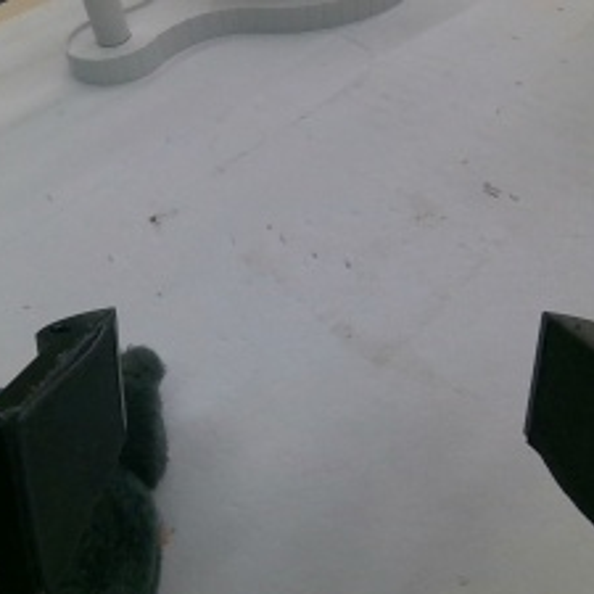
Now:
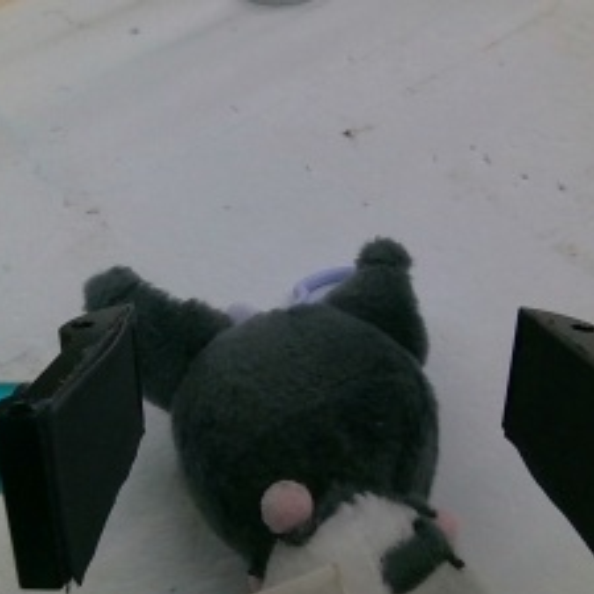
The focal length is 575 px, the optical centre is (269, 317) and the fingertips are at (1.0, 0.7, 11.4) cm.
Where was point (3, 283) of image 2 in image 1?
out of view
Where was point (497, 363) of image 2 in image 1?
[262, 458]
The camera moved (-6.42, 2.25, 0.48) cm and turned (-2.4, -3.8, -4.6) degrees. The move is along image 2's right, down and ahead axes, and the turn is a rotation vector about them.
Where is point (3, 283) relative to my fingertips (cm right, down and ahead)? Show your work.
In image 1: out of view, so can't triangulate
Estimated depth: about 21.9 cm
Right of the camera = (x - centre x) * depth / focal length = (3 - 269) * 21.9 / 575 = -10.1 cm
Down from the camera = (y - centre y) * depth / focal length = (283 - 317) * 21.9 / 575 = -1.3 cm
From the fingertips = (right, down, depth) - fingertips = (-10.1, -1.3, 21.9) - (1.0, 0.7, 11.4) = (-11.1, -2.0, 10.5) cm
Between the fingers? no
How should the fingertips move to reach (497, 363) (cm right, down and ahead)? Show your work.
In image 1: (262, 458)
Lens distortion: small
Corrected for the turn = (262, 458) rotated by (2.4, 3.8, 4.6) degrees = (290, 433)
Shift in x = 290 - 497 = -207 px
Pixels from centre = 290 - 269 = 21 px
Depth = (focal length * move right - pixels from centre * move ahead) / shift = (575 * (-6.42) - 21 * 0.48) / (-207) = (-3691.5 - 10.08) / (-207) = -3701.58 / (-207) = 17.9 cm
Right of the camera = (x - centre x) * depth / focal length = (497 - 269) * 17.9 / 575 = 7.1 cm
Down from the camera = (y - centre y) * depth / focal length = (363 - 317) * 17.9 / 575 = 1.4 cm
From the fingertips = (right, down, depth) - fingertips = (7.1, 1.4, 17.9) - (1.0, 0.7, 11.4) = (6.1, 0.7, 6.5) cm
Between the fingers? no
